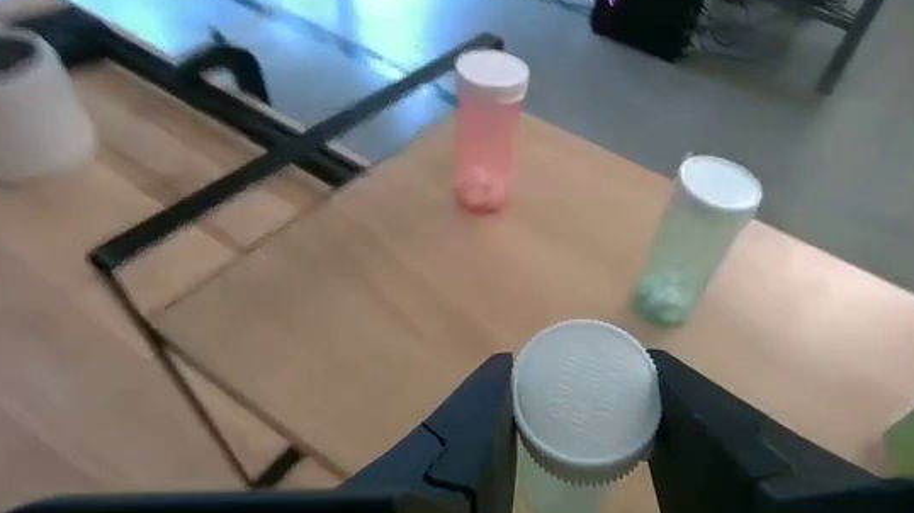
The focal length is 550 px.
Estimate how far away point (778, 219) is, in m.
1.889
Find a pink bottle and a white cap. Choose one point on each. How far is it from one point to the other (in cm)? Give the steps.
Pink bottle: pixel (493, 73), depth ~ 19.4 cm
White cap: pixel (583, 376), depth ~ 9.0 cm
Difference in the image plane ~ 9.2 cm
Depth difference = 19.4 - 9.0 = 10.4 cm
Straight-line distance = sqrt(difference in the image plane**2 + depth difference**2) = sqrt(9.2**2 + 10.4**2) = 13.9 cm
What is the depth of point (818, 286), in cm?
24.1
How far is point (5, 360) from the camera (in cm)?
31.5
